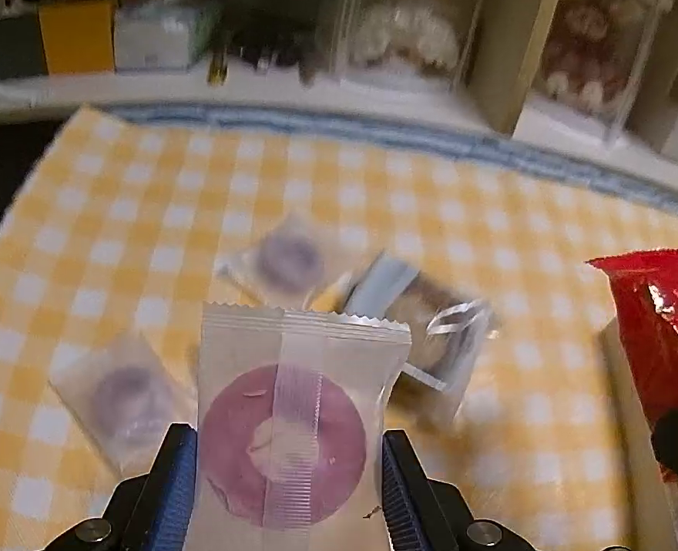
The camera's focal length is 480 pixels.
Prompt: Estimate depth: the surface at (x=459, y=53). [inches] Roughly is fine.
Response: 18 inches.

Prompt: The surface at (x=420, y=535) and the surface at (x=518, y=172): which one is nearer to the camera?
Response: The surface at (x=420, y=535).

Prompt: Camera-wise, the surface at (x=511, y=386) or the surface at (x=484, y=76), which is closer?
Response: The surface at (x=511, y=386).

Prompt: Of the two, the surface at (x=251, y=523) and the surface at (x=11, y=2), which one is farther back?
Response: The surface at (x=11, y=2).

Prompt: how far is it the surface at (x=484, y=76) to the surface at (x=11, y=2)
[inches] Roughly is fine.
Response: 19 inches.

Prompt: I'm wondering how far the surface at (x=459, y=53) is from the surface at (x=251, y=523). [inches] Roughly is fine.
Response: 19 inches.

